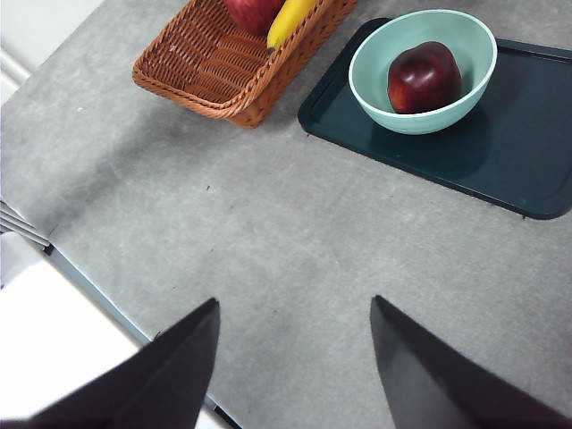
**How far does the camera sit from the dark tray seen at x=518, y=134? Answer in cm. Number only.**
34.2

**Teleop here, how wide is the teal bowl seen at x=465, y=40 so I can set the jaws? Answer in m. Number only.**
0.118

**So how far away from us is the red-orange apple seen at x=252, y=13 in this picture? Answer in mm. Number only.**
479

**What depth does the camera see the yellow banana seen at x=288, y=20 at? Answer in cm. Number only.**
44.5

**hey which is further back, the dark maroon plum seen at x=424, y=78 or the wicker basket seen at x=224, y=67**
wicker basket

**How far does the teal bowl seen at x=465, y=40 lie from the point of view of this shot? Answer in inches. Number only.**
14.0

